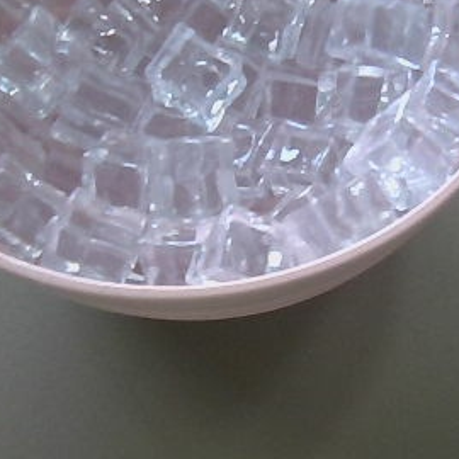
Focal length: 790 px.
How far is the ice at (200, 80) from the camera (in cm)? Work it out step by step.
Physical size ≈ 2.9 cm
Endpoints: (156, 55), (234, 100)
Apparent size = √((234 - 156)² + (100 - 55)²) = 90 px
Depth = focal length × physical size / apparent size = 790 × 2.9 / 90 = 25.5 cm
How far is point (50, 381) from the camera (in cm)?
27.8
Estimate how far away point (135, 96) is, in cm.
26.3
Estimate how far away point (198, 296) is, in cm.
18.9
